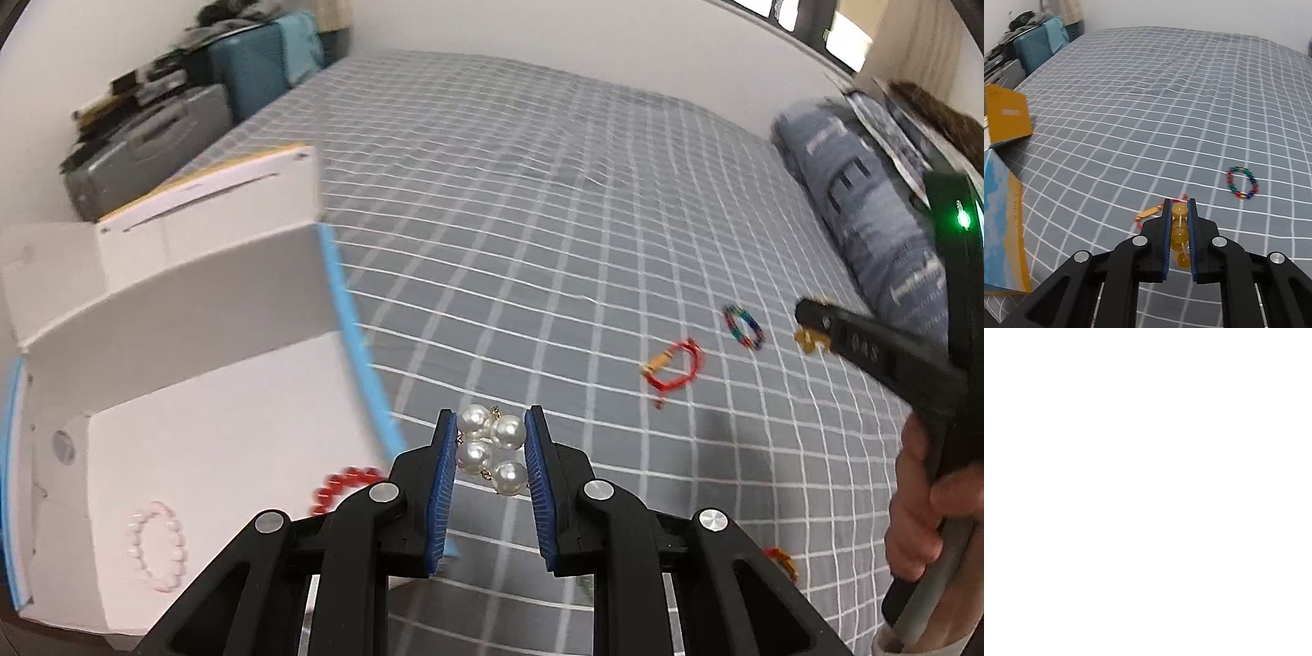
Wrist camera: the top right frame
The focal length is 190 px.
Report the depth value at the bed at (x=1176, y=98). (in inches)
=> 19.3in
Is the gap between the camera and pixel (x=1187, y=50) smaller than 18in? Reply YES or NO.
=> NO
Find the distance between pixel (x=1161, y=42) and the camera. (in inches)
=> 29.7in
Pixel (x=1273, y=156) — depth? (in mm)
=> 325mm
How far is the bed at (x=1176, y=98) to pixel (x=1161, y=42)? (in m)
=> 0.477m
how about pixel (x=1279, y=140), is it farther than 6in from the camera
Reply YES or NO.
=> YES
